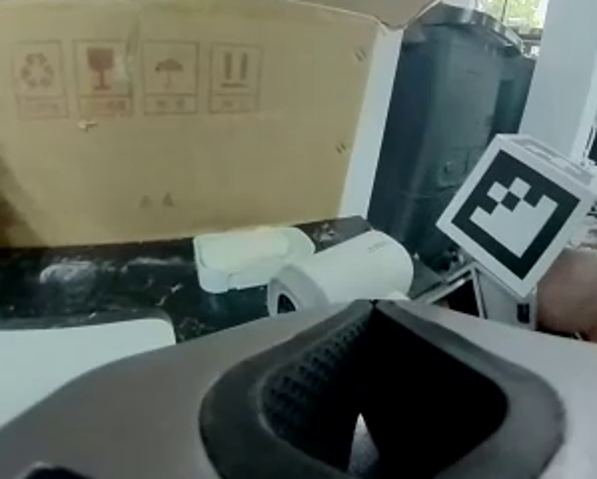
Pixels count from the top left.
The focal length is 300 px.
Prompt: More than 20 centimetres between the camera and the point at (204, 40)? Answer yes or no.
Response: Yes

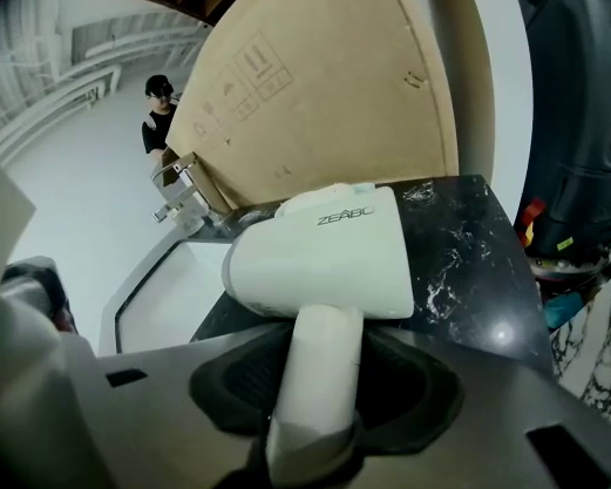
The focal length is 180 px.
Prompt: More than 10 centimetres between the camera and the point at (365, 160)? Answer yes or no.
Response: Yes

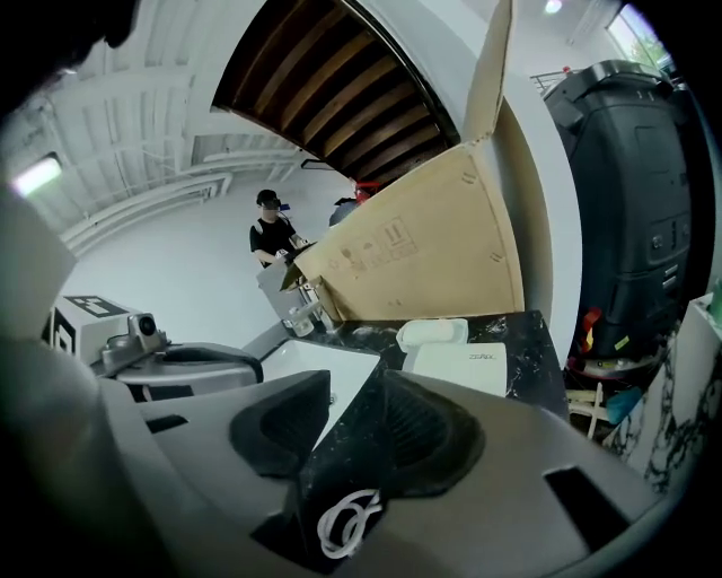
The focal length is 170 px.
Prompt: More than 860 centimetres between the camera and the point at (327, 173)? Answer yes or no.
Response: No

